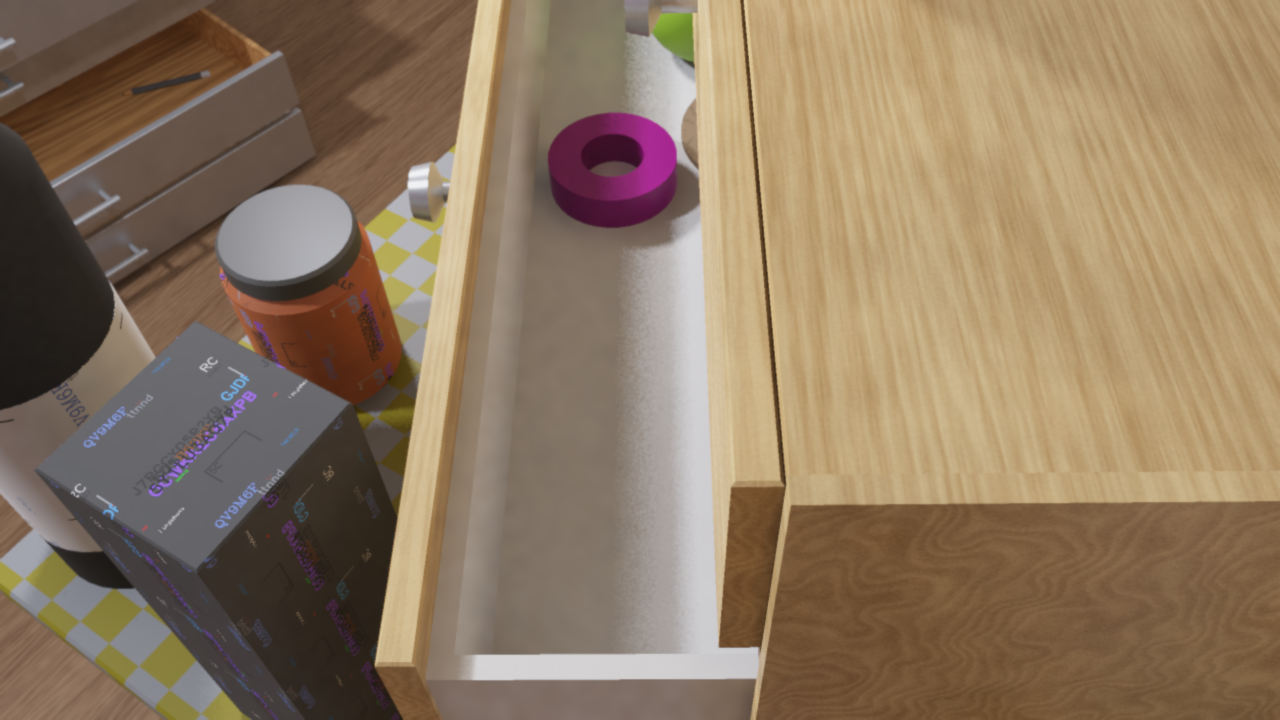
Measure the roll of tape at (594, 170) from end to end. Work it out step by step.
Physical size ~ 6.3 cm
Edge pixels: (549, 170), (676, 170)
Size in the image = 676 - 549 = 127 px
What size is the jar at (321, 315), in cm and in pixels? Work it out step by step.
Physical size ~ 12.4 cm
Edge pixels: (263, 192), (361, 400)
Size in the image = sqrt((361 - 263)**2 + (400 - 192)**2) = 230 px
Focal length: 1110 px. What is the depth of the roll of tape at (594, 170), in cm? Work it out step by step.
Distance = focal length * physical size / size in the image = 1110 * 6.3 / 127 = 55.1 cm
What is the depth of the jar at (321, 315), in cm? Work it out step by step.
Distance = focal length * physical size / size in the image = 1110 * 12.4 / 230 = 59.8 cm
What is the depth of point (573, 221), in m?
0.56
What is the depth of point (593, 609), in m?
0.43
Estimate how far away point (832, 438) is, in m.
0.24
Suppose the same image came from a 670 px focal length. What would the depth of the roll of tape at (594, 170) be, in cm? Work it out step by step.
Distance = focal length * physical size / size in the image = 670 * 6.3 / 127 = 33.2 cm
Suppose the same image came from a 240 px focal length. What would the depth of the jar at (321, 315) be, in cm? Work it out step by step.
Distance = focal length * physical size / size in the image = 240 * 12.4 / 230 = 12.9 cm
